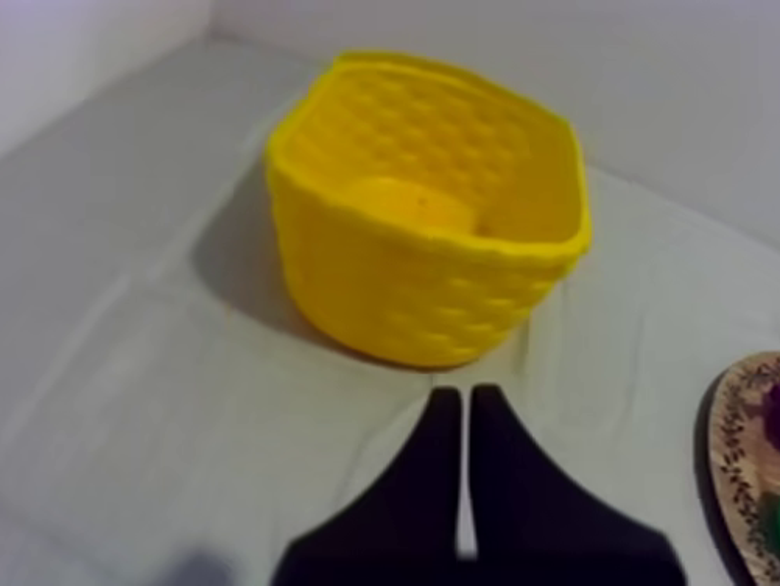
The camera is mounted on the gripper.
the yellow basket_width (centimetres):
18.1
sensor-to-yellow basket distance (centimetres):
52.8
